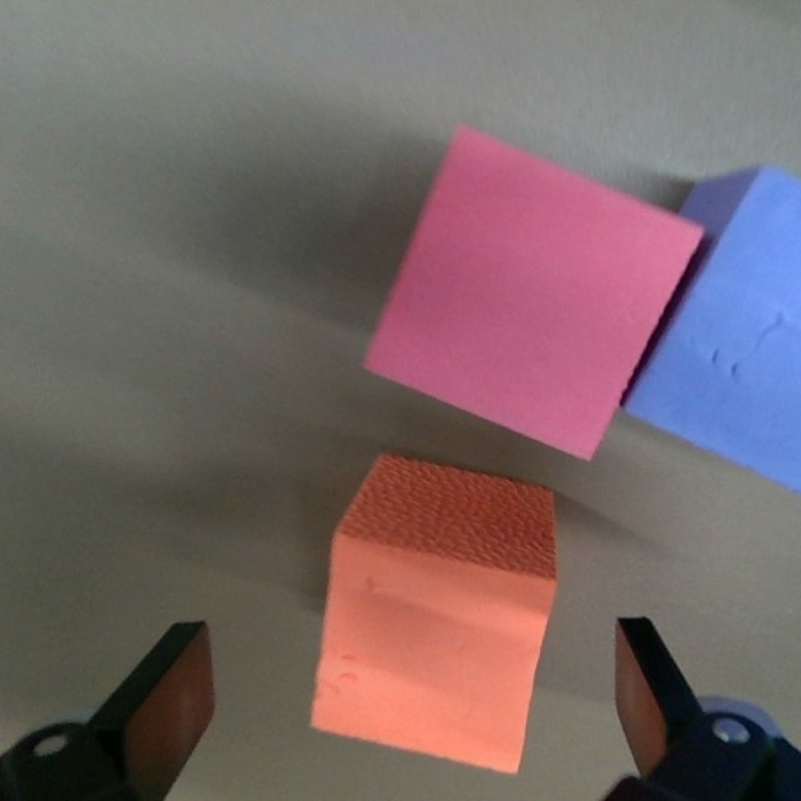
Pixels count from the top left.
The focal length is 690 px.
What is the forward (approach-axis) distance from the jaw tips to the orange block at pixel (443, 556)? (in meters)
0.015

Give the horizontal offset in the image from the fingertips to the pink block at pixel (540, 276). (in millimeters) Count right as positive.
29

